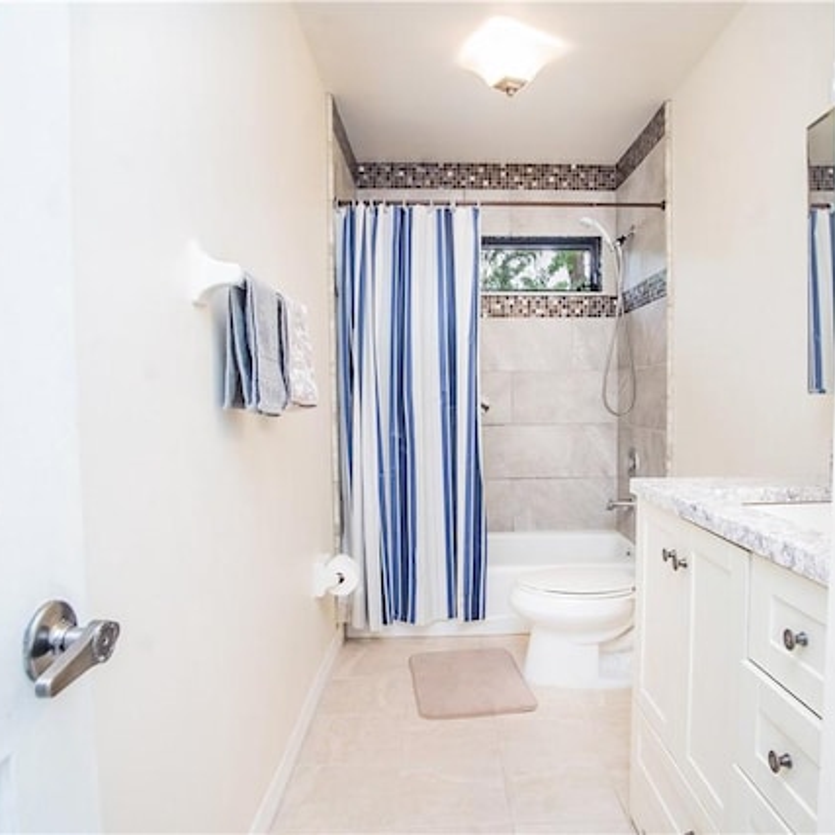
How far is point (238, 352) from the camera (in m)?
1.21
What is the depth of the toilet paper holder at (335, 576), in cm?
222.2
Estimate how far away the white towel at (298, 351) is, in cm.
148.9
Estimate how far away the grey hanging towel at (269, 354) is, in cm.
127.2
